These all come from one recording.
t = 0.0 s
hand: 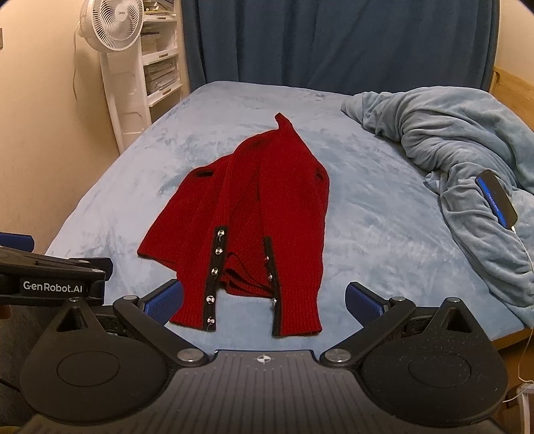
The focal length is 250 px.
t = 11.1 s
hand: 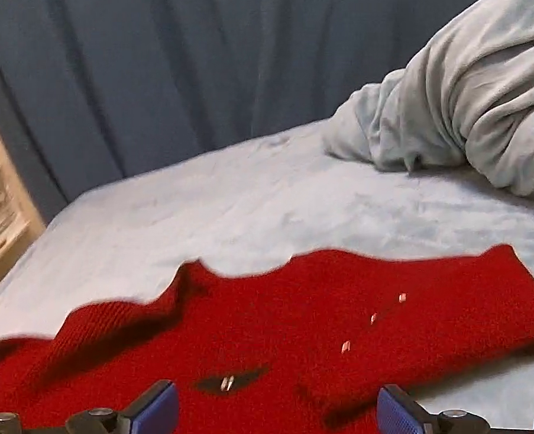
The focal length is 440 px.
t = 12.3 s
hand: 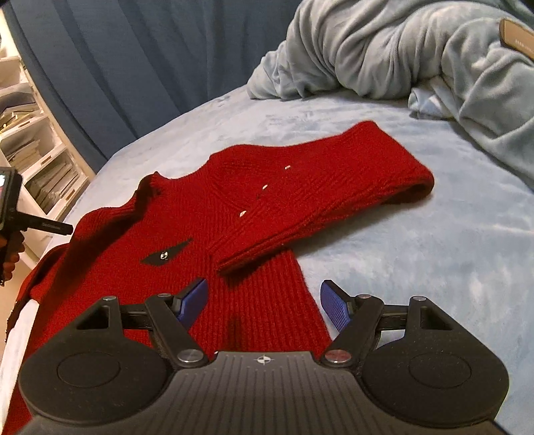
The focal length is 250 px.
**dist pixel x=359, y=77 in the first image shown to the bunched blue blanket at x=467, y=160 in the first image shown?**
~108.1 cm

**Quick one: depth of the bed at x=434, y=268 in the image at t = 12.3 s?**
~16.2 cm

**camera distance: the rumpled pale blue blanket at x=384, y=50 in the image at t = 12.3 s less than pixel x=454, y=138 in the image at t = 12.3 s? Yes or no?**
no

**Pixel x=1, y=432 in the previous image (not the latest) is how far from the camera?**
~7.4 cm

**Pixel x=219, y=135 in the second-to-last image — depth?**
~140.9 cm

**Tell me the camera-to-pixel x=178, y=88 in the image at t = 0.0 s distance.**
~139.7 cm

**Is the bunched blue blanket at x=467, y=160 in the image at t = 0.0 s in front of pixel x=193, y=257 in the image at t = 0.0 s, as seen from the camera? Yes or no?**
no

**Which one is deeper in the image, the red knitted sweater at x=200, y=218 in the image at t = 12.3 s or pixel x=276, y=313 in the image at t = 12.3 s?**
the red knitted sweater at x=200, y=218 in the image at t = 12.3 s

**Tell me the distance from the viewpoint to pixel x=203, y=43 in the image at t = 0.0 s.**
~122.3 cm

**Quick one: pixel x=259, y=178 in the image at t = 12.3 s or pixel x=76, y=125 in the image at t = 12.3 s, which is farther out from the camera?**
pixel x=76, y=125 in the image at t = 12.3 s

